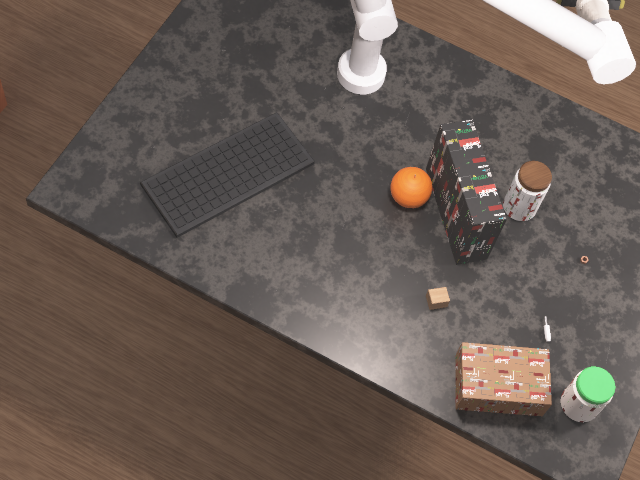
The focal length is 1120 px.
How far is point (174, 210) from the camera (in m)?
2.030
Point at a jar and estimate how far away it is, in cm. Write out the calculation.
Position in the image: (587, 394)
Edges: (572, 380), (603, 408)
Size in pixels = sqrt((603 - 572)**2 + (408 - 380)**2) = 42 px
Physical size ~ 6.7 cm
Distance from the camera = focal length * physical size / size in pixels = 1120 * 6.7 / 42 = 178.7 cm
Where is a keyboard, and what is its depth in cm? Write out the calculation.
Position in the image: (226, 174)
Edges: (158, 210), (295, 136)
Size in pixels = sqrt((295 - 158)**2 + (210 - 136)**2) = 156 px
Physical size ~ 29.8 cm
Distance from the camera = focal length * physical size / size in pixels = 1120 * 29.8 / 156 = 213.9 cm
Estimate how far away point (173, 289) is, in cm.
265.6
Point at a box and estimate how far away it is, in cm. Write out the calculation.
Position in the image: (465, 192)
Edges: (444, 124), (486, 258)
Size in pixels = sqrt((486 - 444)**2 + (258 - 124)**2) = 140 px
Physical size ~ 25.7 cm
Distance from the camera = focal length * physical size / size in pixels = 1120 * 25.7 / 140 = 205.6 cm
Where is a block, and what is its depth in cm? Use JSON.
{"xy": [437, 298], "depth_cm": 198.2}
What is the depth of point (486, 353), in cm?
190.5
